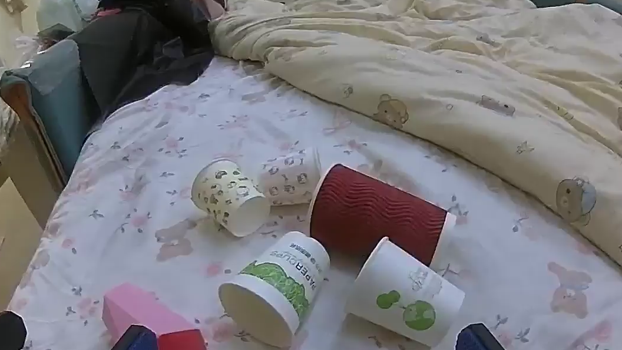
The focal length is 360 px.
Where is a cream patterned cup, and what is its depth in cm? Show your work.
Location: (231, 198)
Edge pixels: (201, 170), (259, 228)
Size in pixels = √((259 − 201)² + (228 − 170)²) = 82 px
Actual size ≈ 9.2 cm
Depth = focal length × actual size ÷ size in pixels = 360 × 9.2 ÷ 82 = 40.4 cm
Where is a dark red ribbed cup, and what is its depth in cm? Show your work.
Location: (377, 215)
Edge pixels: (315, 198), (435, 249)
Size in pixels = √((435 − 315)² + (249 − 198)²) = 130 px
Actual size ≈ 11.8 cm
Depth = focal length × actual size ÷ size in pixels = 360 × 11.8 ÷ 130 = 32.7 cm
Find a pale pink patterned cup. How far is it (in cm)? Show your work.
Location: (289, 180)
Edge pixels: (283, 156), (298, 204)
Size in pixels = √((298 − 283)² + (204 − 156)²) = 50 px
Actual size ≈ 5.7 cm
Depth = focal length × actual size ÷ size in pixels = 360 × 5.7 ÷ 50 = 41.0 cm
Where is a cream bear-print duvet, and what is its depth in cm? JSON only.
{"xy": [528, 79], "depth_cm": 48.9}
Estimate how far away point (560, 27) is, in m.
0.581
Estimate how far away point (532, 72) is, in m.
0.532
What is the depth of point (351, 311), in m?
0.285
